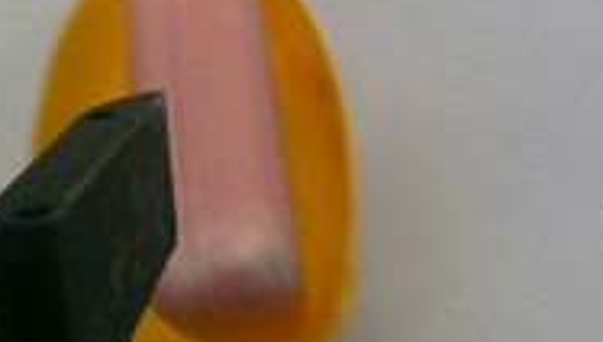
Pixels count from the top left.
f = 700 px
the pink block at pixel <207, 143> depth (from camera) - 14.3 cm.
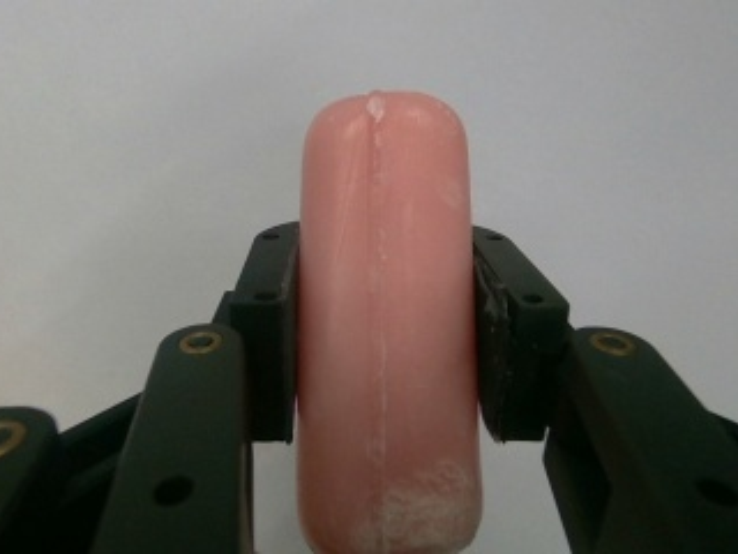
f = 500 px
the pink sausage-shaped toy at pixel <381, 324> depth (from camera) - 7.2 cm.
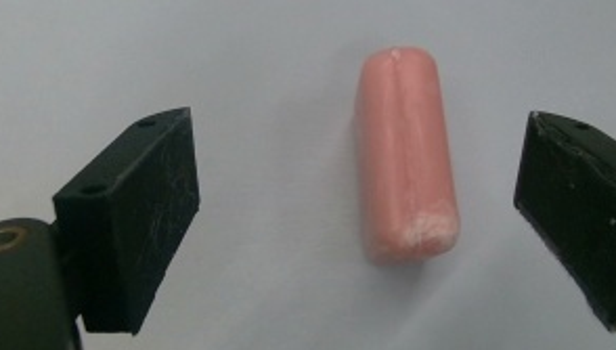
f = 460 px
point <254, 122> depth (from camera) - 21.8 cm.
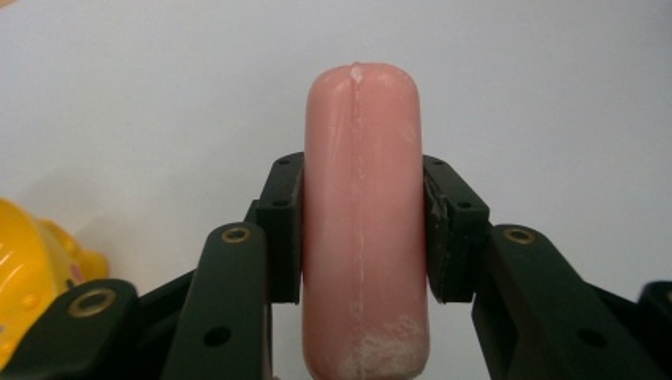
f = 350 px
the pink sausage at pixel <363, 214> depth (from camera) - 7.2 cm.
